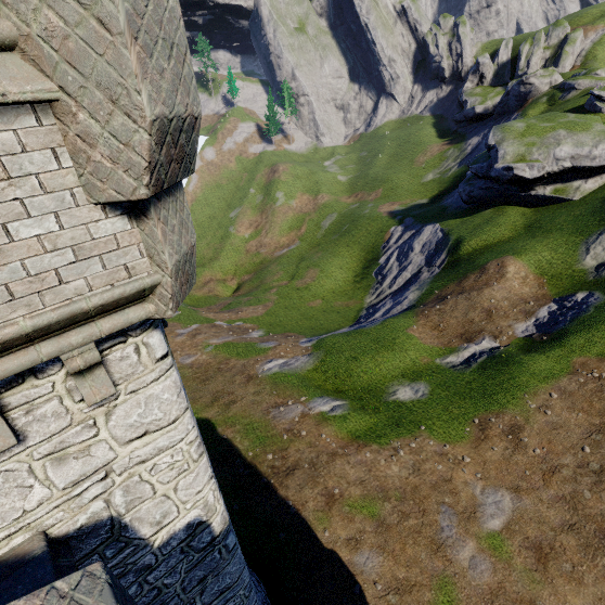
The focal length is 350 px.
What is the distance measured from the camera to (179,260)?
3.82m

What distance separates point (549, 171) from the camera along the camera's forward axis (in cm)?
3239

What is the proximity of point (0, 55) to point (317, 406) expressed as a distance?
2144 cm

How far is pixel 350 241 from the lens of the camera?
168 feet

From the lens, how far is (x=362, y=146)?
76082 millimetres

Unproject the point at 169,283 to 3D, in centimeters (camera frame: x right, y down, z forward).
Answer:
(-142, -20, 368)

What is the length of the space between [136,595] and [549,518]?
16.2 m

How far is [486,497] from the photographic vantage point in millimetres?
15537

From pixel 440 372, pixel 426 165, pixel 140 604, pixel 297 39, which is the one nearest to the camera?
pixel 140 604

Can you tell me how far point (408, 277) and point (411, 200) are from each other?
2099cm

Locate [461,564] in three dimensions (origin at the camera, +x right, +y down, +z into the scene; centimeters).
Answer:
(618, 1022, 1342)

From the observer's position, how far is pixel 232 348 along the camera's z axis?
101ft

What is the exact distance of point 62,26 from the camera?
2446 millimetres

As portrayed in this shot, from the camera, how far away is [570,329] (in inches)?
859

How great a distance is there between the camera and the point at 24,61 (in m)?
2.55

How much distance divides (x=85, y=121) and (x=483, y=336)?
26974 mm

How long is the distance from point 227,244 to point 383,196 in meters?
27.8

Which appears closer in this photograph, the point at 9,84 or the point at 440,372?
the point at 9,84

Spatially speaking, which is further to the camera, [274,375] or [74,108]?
[274,375]

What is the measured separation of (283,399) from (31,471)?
19894mm

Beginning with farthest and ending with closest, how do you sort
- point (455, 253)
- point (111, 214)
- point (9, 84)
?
1. point (455, 253)
2. point (111, 214)
3. point (9, 84)

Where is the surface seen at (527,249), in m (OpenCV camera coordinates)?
(18.57, -4.32, 29.26)

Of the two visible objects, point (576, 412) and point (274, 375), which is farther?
point (274, 375)
